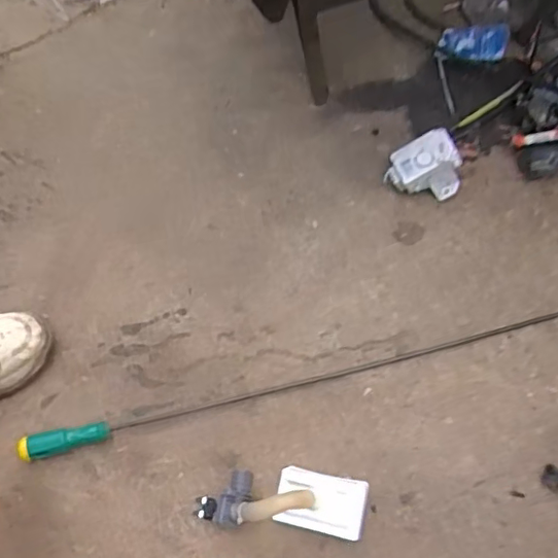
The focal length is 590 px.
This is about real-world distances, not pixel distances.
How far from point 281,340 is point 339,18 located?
58.4cm

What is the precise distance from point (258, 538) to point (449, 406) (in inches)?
10.98

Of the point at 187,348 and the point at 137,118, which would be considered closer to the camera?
the point at 187,348

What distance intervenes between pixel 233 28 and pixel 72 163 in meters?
0.375

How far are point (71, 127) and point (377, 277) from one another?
59.3 centimetres

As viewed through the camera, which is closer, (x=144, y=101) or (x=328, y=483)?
(x=328, y=483)

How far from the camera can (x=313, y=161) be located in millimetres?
913

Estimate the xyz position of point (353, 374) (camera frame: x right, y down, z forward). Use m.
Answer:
(0.096, 0.123, 0.756)

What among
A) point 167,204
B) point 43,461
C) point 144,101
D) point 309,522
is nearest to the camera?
point 309,522

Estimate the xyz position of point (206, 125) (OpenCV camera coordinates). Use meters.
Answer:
(-0.122, -0.259, 0.987)

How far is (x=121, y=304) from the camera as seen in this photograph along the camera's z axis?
834mm

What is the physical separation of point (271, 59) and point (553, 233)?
0.553m

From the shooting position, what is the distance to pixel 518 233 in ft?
2.678

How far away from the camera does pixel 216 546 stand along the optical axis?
690mm

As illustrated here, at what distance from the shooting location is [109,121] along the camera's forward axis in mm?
1005

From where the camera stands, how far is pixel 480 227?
82.4 cm

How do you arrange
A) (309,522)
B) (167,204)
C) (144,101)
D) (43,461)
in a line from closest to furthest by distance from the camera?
(309,522), (43,461), (167,204), (144,101)

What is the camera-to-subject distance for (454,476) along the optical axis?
68.9cm

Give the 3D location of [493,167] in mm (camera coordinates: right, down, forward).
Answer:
(318, -165, 868)

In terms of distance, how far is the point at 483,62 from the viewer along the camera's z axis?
0.936m

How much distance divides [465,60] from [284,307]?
0.510 m

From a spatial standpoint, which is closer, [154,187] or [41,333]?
[41,333]

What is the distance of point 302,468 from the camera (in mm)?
710
